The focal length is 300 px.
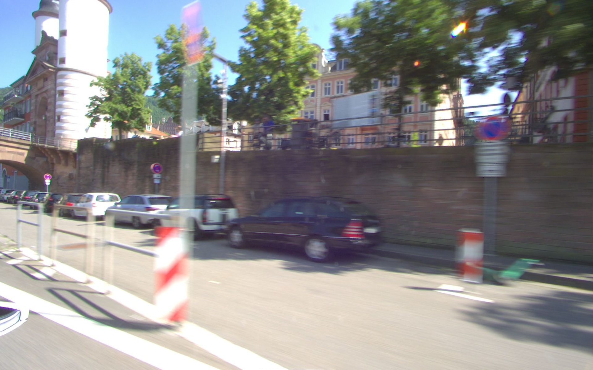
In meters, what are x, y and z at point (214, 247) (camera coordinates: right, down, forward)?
(-2.32, 1.53, 8.55)

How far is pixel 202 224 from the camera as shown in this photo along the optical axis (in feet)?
31.7

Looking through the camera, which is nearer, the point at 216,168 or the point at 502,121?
the point at 502,121

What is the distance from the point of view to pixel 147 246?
854 centimetres

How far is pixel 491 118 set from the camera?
7.27 meters

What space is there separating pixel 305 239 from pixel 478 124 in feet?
17.4

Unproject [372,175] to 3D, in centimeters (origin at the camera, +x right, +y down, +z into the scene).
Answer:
(232, -43, 928)

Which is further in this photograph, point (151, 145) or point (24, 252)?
point (151, 145)

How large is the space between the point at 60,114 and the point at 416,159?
41417 mm

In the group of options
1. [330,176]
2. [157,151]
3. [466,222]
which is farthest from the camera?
[157,151]

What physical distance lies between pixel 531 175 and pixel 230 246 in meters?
7.68

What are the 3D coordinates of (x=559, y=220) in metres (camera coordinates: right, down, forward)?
(5.66, 0.62, 6.54)

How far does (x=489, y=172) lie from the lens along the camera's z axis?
23.8 feet

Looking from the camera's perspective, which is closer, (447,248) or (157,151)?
(447,248)

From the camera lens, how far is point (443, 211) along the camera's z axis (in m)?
7.99

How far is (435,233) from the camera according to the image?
807 centimetres

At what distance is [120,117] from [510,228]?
26477 millimetres

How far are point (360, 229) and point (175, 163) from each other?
13892mm

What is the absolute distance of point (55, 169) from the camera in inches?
1403

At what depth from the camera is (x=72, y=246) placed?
8.60 metres

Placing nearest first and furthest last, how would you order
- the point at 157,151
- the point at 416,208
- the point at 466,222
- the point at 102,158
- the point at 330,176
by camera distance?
1. the point at 466,222
2. the point at 416,208
3. the point at 330,176
4. the point at 157,151
5. the point at 102,158

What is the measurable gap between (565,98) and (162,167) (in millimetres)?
17934

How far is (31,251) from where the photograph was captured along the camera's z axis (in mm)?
7760
